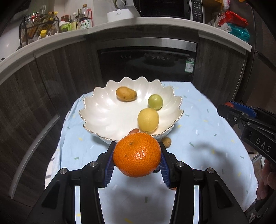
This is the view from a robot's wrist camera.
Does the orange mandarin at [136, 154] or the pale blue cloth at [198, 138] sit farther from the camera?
pale blue cloth
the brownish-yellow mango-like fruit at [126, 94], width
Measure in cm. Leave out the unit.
7.4
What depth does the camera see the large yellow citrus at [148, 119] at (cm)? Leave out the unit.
24.3
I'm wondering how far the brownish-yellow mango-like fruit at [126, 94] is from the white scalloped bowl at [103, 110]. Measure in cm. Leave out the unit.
9.4
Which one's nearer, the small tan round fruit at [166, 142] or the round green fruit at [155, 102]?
small tan round fruit
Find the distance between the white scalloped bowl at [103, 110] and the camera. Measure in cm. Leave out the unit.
33.0
